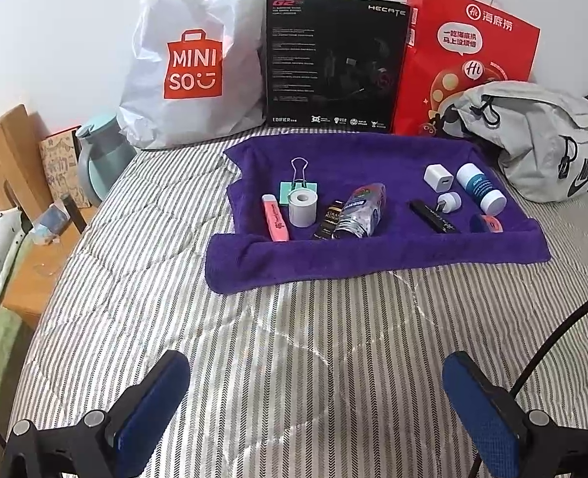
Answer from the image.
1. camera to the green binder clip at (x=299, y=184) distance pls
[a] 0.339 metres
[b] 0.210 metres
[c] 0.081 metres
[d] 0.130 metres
[a]
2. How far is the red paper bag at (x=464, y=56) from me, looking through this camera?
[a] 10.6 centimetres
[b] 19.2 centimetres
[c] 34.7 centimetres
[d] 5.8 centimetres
[c]
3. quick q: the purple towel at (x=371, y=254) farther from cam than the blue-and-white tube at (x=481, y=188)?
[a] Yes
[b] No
[b]
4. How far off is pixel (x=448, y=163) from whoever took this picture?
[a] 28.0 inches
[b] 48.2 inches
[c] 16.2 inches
[c]
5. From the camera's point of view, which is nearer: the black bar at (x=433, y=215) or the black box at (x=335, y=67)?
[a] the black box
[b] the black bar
[b]
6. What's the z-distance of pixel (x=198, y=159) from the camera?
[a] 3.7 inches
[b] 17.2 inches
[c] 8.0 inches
[b]
